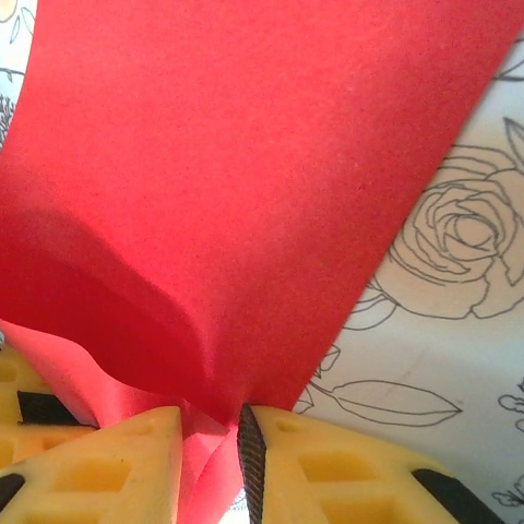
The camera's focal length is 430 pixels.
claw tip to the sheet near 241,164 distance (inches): 2.2
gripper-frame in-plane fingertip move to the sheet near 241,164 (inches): right: 0.2, up: 2.2
